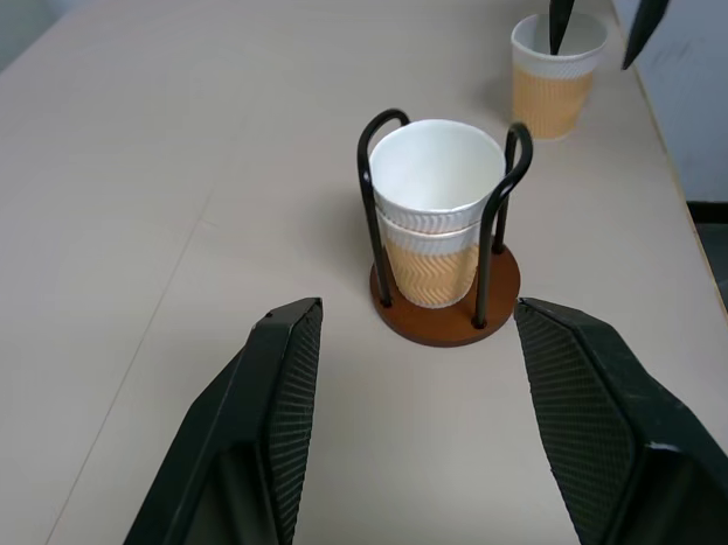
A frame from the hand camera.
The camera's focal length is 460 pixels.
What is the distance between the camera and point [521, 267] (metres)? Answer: Around 0.354 m.
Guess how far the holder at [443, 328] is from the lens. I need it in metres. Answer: The depth is 0.312 m.
